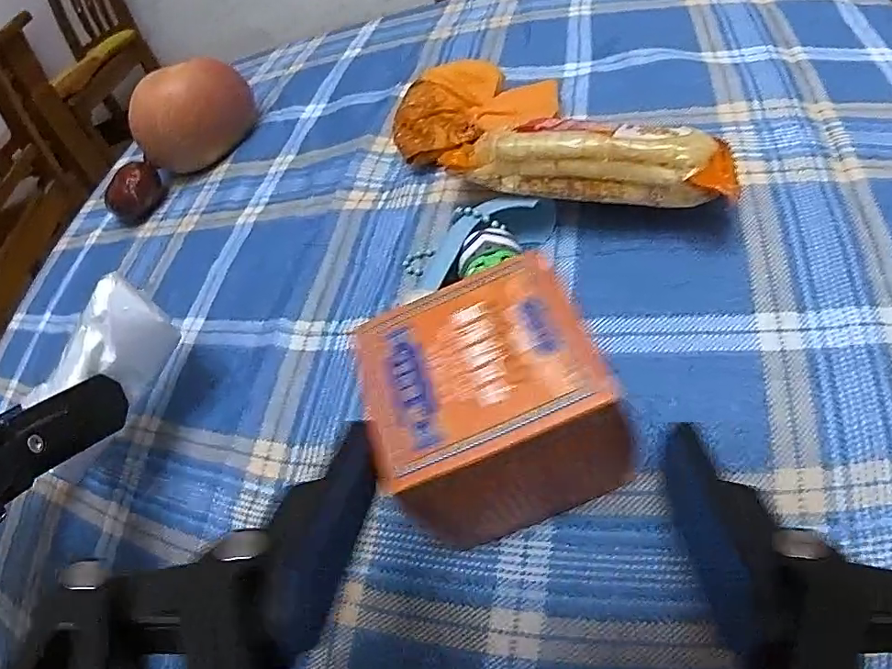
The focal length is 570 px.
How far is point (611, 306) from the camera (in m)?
0.17
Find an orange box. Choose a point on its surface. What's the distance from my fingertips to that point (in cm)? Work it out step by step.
Where the fingertips would meet: at (532, 443), depth ≈ 12.9 cm
Orange box: at (496, 418), depth ≈ 10.2 cm
Forward = object depth − fingertip depth = 10.2 − 12.9 = -2.7 cm
Right of the fingertips ≈ -0.7 cm
Down from the fingertips ≈ -1.2 cm
Total distance = √(forward² + right² + down²) = √((-2.7)² + (-0.7)² + (-1.2)²) = 3.0 cm
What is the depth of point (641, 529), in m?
0.12
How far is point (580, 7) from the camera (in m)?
0.30
